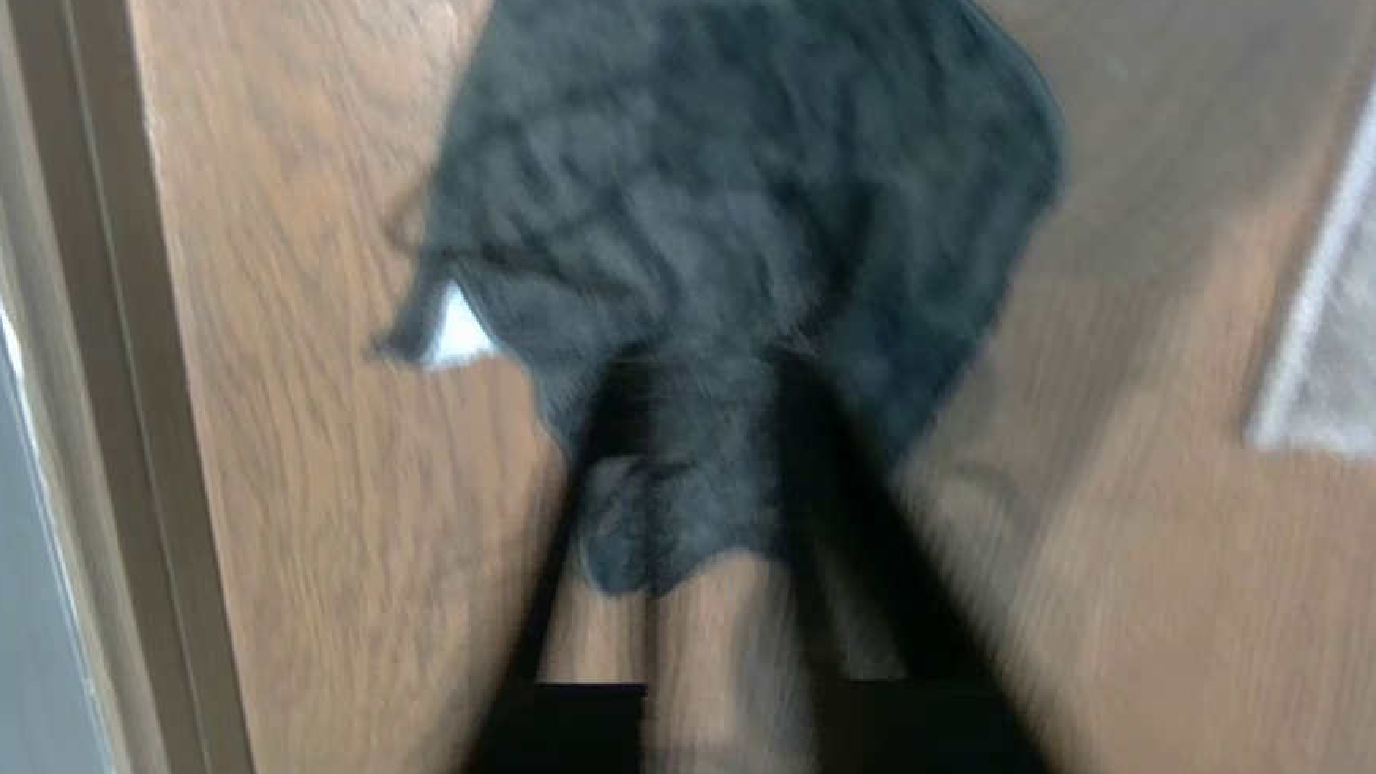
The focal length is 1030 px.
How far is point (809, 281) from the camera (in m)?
0.353
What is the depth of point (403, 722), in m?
0.500
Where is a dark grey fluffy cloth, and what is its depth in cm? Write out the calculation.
Pixel: (744, 176)
Opposite edges: (453, 102), (979, 346)
Apparent size = sqrt((979 - 453)**2 + (346 - 102)**2) = 580 px
Physical size ~ 19.9 cm
Distance from the camera = focal length * physical size / apparent size = 1030 * 19.9 / 580 = 35.3 cm
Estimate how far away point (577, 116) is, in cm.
34.6
